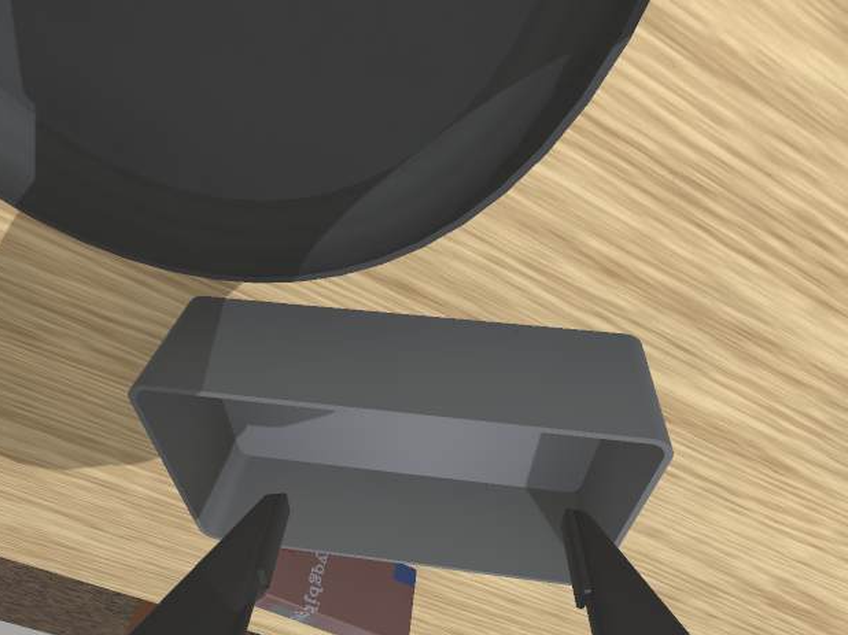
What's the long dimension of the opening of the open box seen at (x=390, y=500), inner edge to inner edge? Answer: 6.0 inches
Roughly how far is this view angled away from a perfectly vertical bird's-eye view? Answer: 41°
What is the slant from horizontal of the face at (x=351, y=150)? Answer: 0°
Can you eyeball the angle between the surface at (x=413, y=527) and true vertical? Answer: 0°
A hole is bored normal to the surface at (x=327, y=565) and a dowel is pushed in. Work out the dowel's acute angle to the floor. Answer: 0°
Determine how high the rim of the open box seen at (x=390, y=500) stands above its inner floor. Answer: 1.6 inches
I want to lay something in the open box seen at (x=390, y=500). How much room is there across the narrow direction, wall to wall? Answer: 3.6 inches
